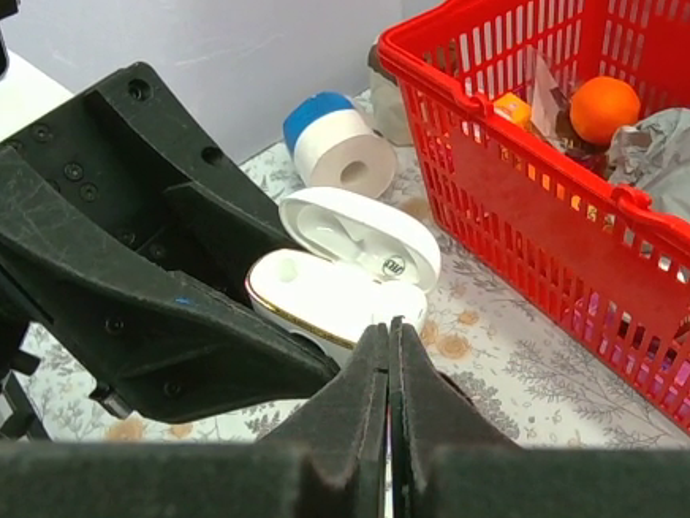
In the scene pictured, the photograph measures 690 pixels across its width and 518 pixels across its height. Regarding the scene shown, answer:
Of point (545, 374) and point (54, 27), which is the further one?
point (54, 27)

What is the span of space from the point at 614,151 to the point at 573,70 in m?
0.203

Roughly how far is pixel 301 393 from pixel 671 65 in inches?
25.17

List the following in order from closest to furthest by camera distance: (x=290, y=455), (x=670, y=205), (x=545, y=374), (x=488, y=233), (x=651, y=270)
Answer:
(x=290, y=455)
(x=651, y=270)
(x=670, y=205)
(x=545, y=374)
(x=488, y=233)

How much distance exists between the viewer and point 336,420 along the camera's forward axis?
8.7 cm

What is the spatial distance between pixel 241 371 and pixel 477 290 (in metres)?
0.501

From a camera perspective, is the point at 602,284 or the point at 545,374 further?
the point at 545,374

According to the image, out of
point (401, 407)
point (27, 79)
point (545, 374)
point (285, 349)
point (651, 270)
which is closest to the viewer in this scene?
point (401, 407)

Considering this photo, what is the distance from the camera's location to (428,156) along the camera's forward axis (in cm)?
63.1

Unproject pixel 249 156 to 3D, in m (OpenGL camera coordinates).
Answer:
(-0.141, 0.153, -0.940)

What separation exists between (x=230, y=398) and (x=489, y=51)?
55.4 centimetres

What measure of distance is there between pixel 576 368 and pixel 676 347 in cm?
13.5

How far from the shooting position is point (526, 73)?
2.279 feet

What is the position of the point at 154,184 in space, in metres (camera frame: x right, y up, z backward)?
(-0.066, 0.026, -0.221)

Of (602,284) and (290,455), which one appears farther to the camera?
(602,284)

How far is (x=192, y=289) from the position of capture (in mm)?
183

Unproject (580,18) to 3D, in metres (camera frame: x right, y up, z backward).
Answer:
(0.270, 0.277, -0.692)

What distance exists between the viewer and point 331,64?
0.947 metres

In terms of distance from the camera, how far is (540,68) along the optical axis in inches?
26.99

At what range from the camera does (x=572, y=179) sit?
0.425 metres

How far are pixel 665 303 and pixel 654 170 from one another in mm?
155

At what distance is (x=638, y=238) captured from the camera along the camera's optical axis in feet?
1.352

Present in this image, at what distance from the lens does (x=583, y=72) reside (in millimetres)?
736
